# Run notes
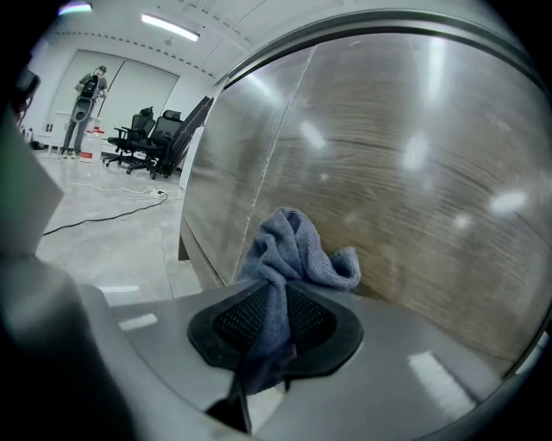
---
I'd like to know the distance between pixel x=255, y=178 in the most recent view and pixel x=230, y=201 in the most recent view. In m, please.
0.063 metres
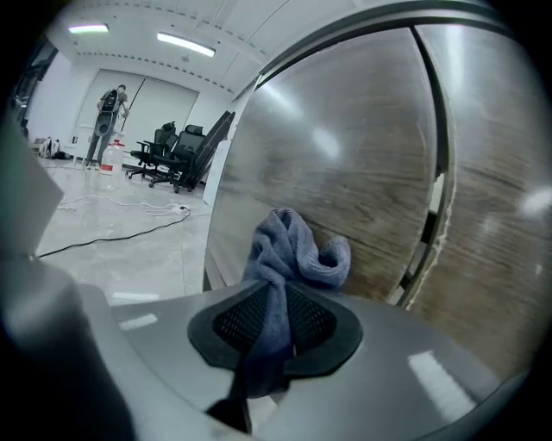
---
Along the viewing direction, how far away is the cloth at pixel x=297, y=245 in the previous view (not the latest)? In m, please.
0.106 metres
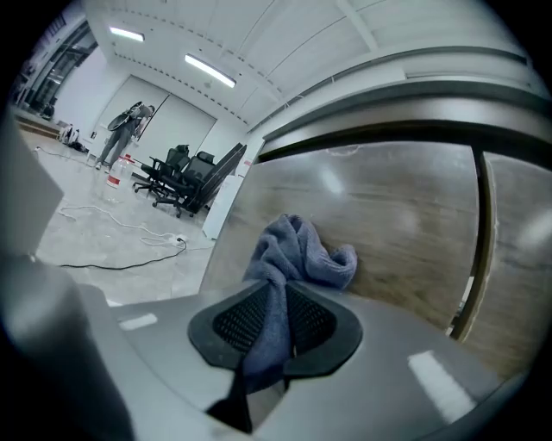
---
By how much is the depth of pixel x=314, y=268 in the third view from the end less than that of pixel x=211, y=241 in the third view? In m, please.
1.266 metres
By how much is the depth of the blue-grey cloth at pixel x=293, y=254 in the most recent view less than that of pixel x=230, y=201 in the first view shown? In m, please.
0.086 metres
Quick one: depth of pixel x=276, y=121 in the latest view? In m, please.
2.027 metres
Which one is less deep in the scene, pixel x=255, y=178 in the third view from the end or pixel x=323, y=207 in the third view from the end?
Pixel x=323, y=207 in the third view from the end
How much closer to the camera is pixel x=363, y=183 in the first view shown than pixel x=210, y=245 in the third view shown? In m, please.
1.169 metres
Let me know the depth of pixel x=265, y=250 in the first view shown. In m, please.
0.115 metres
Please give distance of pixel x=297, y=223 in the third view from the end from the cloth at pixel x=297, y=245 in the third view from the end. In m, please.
0.019 metres
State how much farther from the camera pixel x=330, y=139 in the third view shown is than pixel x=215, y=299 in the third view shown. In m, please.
0.084 metres
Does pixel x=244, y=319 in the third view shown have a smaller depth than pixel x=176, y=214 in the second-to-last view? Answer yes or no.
Yes
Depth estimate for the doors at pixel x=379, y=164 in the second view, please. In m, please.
0.067 metres
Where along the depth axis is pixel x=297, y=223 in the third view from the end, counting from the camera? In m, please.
0.114 metres
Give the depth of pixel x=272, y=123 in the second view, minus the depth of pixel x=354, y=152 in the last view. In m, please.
0.057 metres
